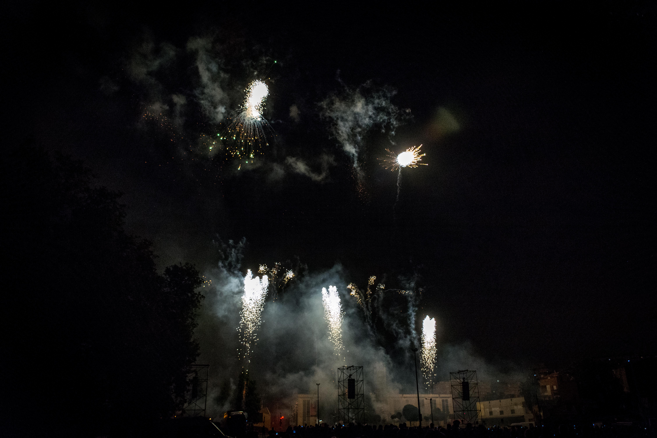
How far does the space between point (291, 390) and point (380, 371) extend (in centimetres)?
1683

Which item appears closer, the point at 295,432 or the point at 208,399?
the point at 295,432

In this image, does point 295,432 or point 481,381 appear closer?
point 295,432

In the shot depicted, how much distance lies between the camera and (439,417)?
213 feet

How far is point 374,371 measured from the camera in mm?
67250

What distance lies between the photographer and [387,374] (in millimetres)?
70000

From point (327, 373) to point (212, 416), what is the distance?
19.7m

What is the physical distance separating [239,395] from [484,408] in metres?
43.7

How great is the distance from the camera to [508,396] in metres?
63.1

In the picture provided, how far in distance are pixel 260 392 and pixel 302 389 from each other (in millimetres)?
7826

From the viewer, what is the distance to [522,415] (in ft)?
192

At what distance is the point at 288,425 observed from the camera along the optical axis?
51031mm

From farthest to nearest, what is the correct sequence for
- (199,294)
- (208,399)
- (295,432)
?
1. (208,399)
2. (199,294)
3. (295,432)

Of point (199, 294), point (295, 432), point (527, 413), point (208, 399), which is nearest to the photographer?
point (295, 432)

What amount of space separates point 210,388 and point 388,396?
1312 inches

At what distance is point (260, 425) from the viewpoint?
5941 cm

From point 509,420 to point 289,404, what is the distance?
37.2 m

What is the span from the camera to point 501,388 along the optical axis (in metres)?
70.8

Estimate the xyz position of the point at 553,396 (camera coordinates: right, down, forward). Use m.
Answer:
(36.42, 28.72, 59.12)

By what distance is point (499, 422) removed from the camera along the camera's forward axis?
203 ft

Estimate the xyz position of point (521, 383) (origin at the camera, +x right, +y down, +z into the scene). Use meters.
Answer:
(34.21, 29.23, 64.81)

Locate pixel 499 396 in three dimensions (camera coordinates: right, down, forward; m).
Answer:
(30.59, 31.79, 65.19)

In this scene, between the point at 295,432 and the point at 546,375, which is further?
the point at 546,375
